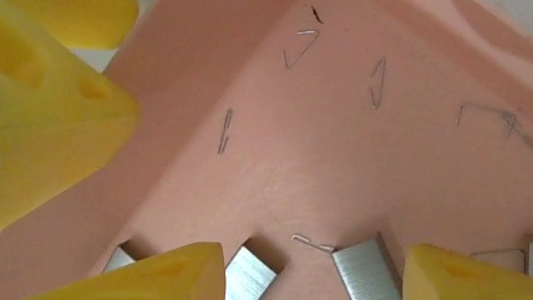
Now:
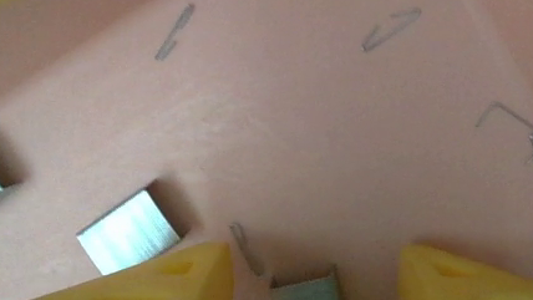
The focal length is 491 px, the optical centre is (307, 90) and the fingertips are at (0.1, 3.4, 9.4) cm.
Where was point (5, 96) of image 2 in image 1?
[134, 213]
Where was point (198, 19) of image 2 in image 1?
[238, 117]
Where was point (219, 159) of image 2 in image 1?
[285, 209]
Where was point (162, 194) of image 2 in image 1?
[256, 247]
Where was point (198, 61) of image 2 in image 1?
[249, 145]
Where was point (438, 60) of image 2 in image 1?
[412, 86]
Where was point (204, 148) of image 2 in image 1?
[273, 204]
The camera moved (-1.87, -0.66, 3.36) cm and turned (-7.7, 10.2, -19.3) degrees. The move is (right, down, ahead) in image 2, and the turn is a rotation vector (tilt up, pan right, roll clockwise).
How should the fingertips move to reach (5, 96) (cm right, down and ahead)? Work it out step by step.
In image 1: (134, 213)
Lens distortion: small
With the camera's turn undone = (134, 213) rotated by (7.7, -10.2, 19.3) degrees = (10, 70)
Parallax in y = 70 − 96 = -26 px
Pixels from centre = 70 − 90 = -20 px
Depth = (focal length × move down − pixels from centre × move ahead) ÷ parallax = (491 × (-0.66) − (-20) × 3.36) ÷ (-26) = (-324.06 − (-67.2)) ÷ (-26) = -256.86 ÷ (-26) = 9.9 cm
Right of the camera = (x − centre x) × depth ÷ focal length = (5 − 307) × 9.9 ÷ 491 = -6.1 cm
Down from the camera = (y − centre y) × depth ÷ focal length = (96 − 90) × 9.9 ÷ 491 = 0.1 cm
Offset = (right, down, depth) − fingertips = (-6.1, 0.1, 9.9) − (0.1, 3.4, 9.4) = (-6.2, -3.3, 0.5) cm
Between the fingers? no
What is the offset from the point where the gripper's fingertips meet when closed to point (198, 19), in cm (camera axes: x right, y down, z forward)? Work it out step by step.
In image 1: (238, 117)
Lens distortion: small
With the camera's turn undone = (238, 117) rotated by (7.7, -10.2, 19.3) degrees = (153, 11)
Parallax in x = 153 − 198 = -45 px
Pixels from centre = 153 − 307 = -154 px
Depth = (focal length × move right − pixels from centre × move ahead) ÷ parallax = (491 × (-1.87) − (-154) × 3.36) ÷ (-45) = (-918.17 − (-517.44)) ÷ (-45) = -400.73 ÷ (-45) = 8.9 cm
Right of the camera = (x − centre x) × depth ÷ focal length = (198 − 307) × 8.9 ÷ 491 = -2.0 cm
Down from the camera = (y − centre y) × depth ÷ focal length = (19 − 90) × 8.9 ÷ 491 = -1.3 cm
Offset = (right, down, depth) − fingertips = (-2.0, -1.3, 8.9) − (0.1, 3.4, 9.4) = (-2.1, -4.7, -0.5) cm
Between the fingers? no
